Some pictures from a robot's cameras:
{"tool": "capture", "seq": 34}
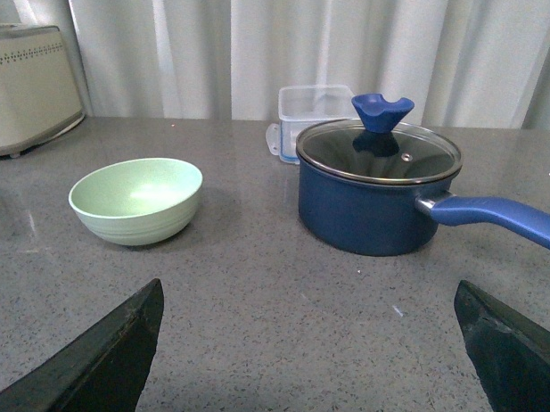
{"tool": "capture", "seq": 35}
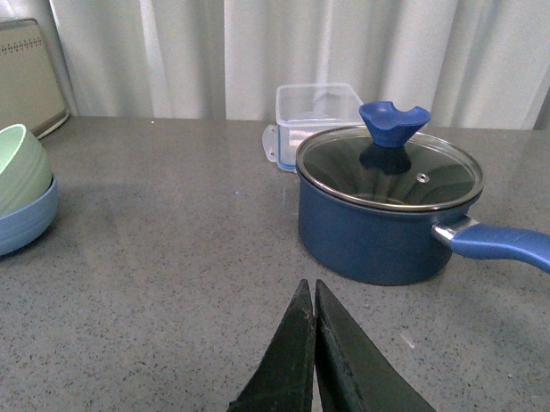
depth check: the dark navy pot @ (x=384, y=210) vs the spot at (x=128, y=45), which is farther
the spot at (x=128, y=45)
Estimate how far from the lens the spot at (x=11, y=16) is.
61.9 cm
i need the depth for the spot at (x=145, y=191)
46.5 cm
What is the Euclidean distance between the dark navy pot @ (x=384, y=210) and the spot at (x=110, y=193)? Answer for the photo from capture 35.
35.6 cm
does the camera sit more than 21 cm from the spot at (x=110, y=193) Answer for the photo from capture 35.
yes
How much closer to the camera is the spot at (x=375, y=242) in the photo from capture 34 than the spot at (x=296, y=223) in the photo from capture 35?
5.8 cm
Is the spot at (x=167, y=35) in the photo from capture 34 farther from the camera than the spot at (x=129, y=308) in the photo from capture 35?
yes
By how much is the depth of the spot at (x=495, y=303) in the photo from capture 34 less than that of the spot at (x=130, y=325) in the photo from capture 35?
19.3 cm
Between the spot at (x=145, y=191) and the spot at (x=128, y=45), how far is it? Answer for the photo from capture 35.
35.5 cm
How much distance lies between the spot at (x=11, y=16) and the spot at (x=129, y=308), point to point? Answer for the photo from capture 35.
62.9 cm
